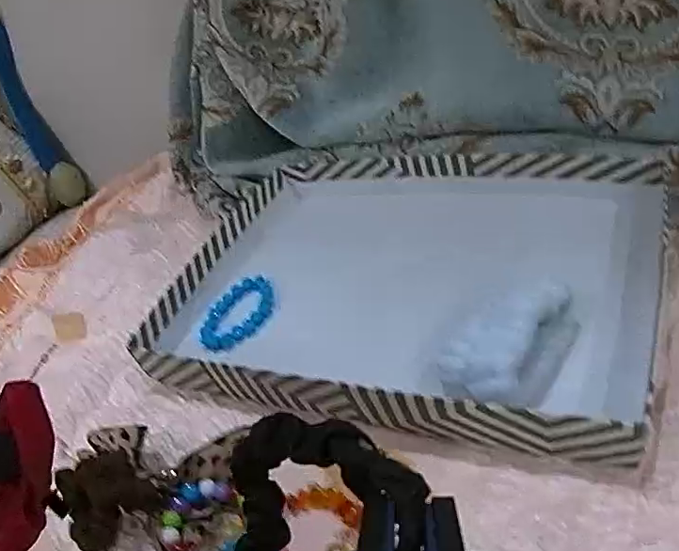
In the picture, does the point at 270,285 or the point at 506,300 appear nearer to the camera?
the point at 506,300

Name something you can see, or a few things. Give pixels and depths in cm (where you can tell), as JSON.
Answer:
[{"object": "pale blue fluffy scrunchie", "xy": [510, 338], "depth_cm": 27.3}, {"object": "leopard-print bow", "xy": [110, 479], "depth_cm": 28.8}, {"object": "tray", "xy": [387, 417], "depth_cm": 28.7}, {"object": "multicoloured bead bracelet", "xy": [199, 540]}, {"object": "black scrunchie", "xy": [275, 483]}, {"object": "orange bead bracelet", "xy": [322, 502]}]

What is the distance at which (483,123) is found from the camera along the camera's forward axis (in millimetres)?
451

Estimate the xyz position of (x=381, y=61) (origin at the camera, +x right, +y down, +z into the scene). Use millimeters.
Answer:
(34, -194, 496)

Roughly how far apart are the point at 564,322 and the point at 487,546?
0.434 ft

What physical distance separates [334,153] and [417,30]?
0.462ft

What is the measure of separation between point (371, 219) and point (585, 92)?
19.7cm

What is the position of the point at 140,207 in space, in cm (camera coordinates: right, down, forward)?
(-23.7, -8.6, 66.0)

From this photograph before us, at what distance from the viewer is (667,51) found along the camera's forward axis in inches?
14.23

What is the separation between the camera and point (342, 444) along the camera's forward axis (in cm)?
13.7

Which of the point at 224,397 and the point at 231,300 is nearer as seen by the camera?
the point at 224,397

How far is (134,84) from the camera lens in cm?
74.2

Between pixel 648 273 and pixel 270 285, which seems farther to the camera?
pixel 270 285

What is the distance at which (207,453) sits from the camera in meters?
0.296

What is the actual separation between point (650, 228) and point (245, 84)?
38.8 cm

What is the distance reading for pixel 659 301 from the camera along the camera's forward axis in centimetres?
27.6

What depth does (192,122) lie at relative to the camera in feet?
2.016

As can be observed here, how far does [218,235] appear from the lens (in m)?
0.463
